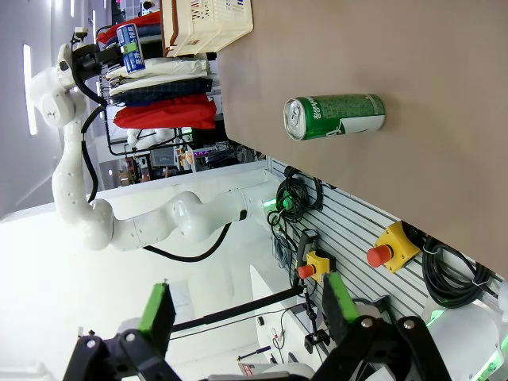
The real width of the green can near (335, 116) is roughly 5cm.
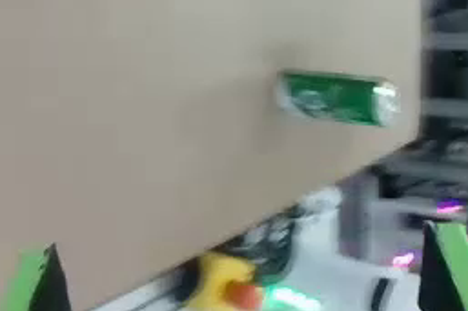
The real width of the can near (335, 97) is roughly 5cm.
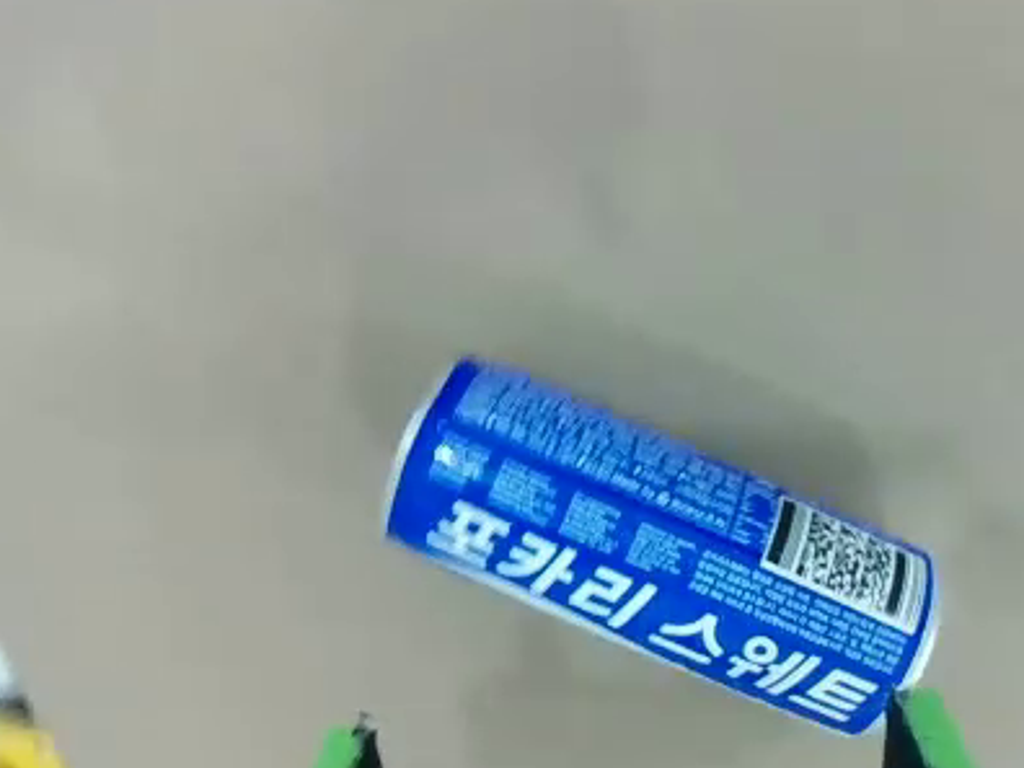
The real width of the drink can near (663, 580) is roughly 5cm.
